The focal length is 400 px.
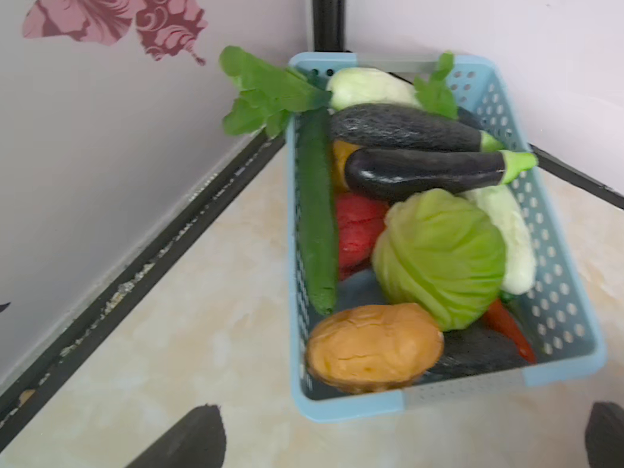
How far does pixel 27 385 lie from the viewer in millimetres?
390

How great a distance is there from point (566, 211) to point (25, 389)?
51.2cm

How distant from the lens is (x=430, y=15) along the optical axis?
414mm

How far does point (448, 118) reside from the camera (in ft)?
1.105

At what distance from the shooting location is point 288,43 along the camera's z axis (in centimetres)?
47.1

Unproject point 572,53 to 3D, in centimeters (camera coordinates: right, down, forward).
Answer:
(26.2, -17.1, 34.5)

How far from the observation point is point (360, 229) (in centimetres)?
31.6

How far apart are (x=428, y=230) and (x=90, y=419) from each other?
26.7 cm

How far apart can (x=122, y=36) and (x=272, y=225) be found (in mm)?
178

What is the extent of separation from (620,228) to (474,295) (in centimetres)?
24.7

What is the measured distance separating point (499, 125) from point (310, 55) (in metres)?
0.194

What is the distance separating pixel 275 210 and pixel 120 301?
146 mm

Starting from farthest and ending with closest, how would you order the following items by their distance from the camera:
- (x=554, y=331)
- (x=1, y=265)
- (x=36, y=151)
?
(x=1, y=265) → (x=36, y=151) → (x=554, y=331)

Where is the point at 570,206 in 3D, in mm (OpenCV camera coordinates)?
(283, -28, 385)

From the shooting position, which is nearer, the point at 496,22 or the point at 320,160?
the point at 320,160

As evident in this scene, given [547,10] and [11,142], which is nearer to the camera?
[11,142]

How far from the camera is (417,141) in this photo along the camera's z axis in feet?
1.061

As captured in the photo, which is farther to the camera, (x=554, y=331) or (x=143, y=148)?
(x=143, y=148)

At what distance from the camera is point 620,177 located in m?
0.398

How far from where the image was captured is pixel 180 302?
1.192 ft

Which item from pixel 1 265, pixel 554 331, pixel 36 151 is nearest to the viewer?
pixel 554 331

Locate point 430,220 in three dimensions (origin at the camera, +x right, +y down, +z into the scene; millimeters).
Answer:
(83, -9, 264)

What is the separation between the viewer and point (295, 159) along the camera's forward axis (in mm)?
324
